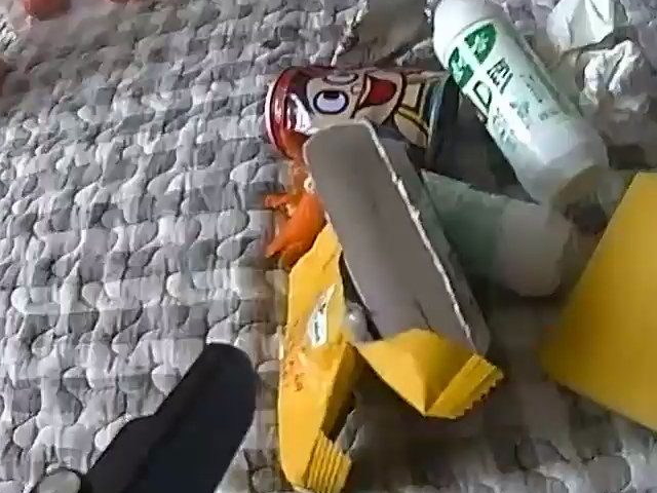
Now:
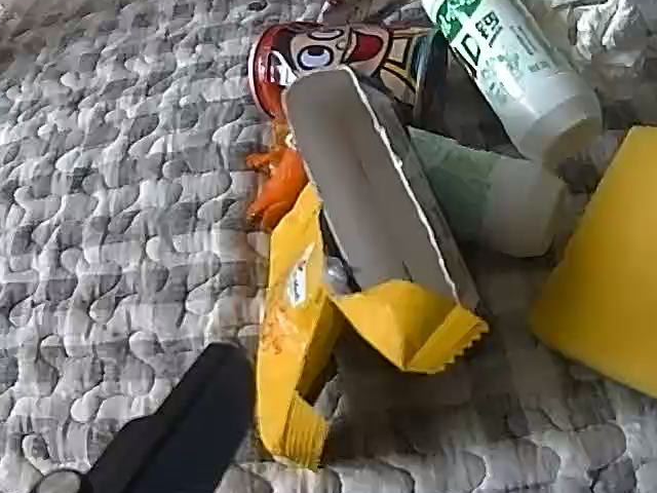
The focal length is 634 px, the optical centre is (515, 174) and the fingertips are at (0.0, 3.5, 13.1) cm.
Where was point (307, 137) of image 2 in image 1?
[326, 184]
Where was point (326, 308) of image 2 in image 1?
[348, 352]
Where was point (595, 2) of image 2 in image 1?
[603, 48]
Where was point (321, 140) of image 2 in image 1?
[339, 188]
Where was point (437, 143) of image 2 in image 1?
[450, 187]
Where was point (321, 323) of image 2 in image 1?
[343, 365]
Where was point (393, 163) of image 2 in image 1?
[410, 214]
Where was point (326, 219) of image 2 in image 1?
[346, 265]
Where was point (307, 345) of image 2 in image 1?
[329, 386]
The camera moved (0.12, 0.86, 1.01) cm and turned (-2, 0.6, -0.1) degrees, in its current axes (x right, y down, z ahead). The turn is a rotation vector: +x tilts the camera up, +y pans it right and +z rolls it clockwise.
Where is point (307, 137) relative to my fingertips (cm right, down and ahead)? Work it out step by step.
Match in image 1: (326, 184)
Lens distortion: too large to triangulate
Estimated depth ≈ 18.1 cm
Right of the camera ≈ -6.2 cm
Down from the camera ≈ -1.1 cm
Offset = (right, down, depth) − fingertips = (-6.2, -1.1, 18.1) − (0.0, 3.5, 13.1) = (-6.2, -4.6, 5.0) cm
Between the fingers? no
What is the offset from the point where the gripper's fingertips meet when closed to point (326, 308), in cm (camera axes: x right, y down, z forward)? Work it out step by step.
Match in image 1: (348, 352)
Lens distortion: too large to triangulate
Estimated depth ≈ 16.8 cm
Right of the camera ≈ -5.2 cm
Down from the camera ≈ 3.7 cm
Offset = (right, down, depth) − fingertips = (-5.2, 3.7, 16.8) − (0.0, 3.5, 13.1) = (-5.2, 0.2, 3.7) cm
Between the fingers? no
